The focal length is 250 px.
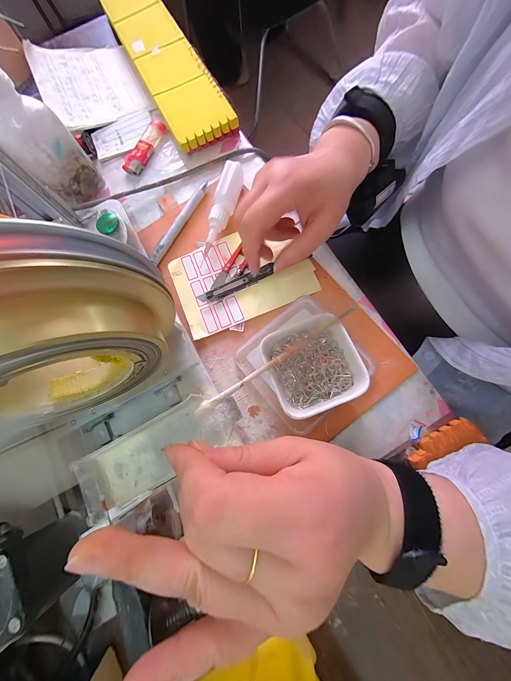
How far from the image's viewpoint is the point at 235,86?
3.971ft

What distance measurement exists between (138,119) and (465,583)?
57.3 cm

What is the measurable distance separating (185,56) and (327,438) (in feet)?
1.715

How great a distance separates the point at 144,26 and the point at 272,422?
575mm

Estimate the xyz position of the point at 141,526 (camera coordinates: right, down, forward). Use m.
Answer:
(-0.050, 0.081, 0.108)

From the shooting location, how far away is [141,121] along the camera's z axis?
35.1cm

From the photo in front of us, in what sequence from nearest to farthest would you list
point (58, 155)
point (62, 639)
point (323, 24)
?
point (62, 639)
point (58, 155)
point (323, 24)

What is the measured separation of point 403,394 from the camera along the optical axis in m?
0.245

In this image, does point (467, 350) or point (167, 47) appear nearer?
point (467, 350)

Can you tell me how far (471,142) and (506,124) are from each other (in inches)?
0.74

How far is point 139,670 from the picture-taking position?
8.7cm

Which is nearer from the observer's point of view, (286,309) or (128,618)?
(128,618)

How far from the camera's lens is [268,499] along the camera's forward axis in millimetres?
94

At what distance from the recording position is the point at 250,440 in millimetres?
244

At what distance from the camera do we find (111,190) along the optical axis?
33.8 centimetres

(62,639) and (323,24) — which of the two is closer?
(62,639)

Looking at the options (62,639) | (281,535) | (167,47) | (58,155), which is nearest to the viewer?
(281,535)

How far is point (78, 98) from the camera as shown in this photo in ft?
1.167

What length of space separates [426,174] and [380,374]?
7.22 inches

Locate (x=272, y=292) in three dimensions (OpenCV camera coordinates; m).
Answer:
(0.018, -0.052, 0.270)

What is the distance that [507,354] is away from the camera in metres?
0.194

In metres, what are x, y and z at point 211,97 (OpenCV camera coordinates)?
(-0.058, -0.316, 0.323)
